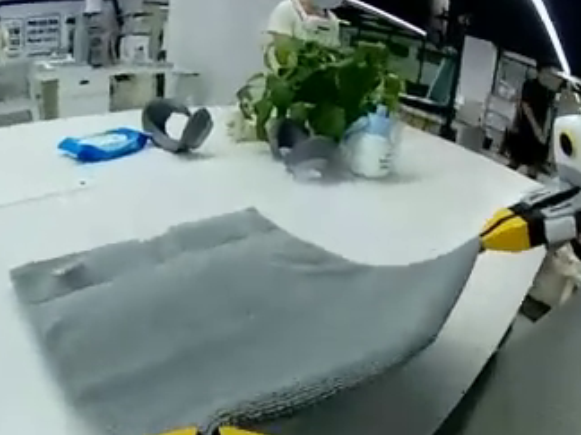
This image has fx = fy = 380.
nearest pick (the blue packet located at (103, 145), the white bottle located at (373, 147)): blue packet
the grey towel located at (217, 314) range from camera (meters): 0.321
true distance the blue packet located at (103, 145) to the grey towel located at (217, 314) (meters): 0.531
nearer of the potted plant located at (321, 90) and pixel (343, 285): pixel (343, 285)
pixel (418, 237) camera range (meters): 0.600
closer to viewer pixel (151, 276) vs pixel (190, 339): pixel (190, 339)
